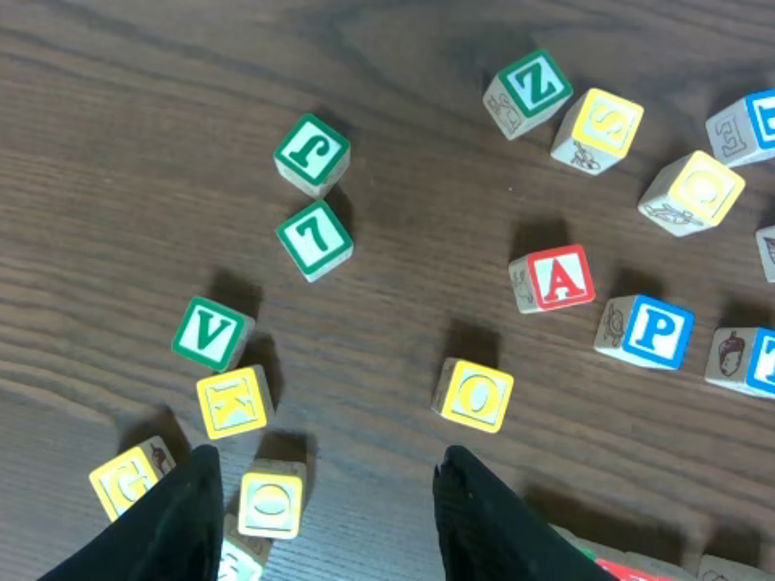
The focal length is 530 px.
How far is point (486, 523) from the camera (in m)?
0.068
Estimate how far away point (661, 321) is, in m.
0.258
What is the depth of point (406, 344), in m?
0.291
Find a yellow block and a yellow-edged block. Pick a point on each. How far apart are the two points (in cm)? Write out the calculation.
Yellow block: pixel (609, 115), depth ≈ 26.9 cm
Yellow-edged block: pixel (236, 405), depth ≈ 26.0 cm
Gap in the image plane ≈ 24.1 cm
Depth gap = 26.9 − 26.0 = 0.9 cm
Straight-line distance = √(gap in the image plane² + depth gap²) = √(24.1² + 0.9²) = 24.1 cm
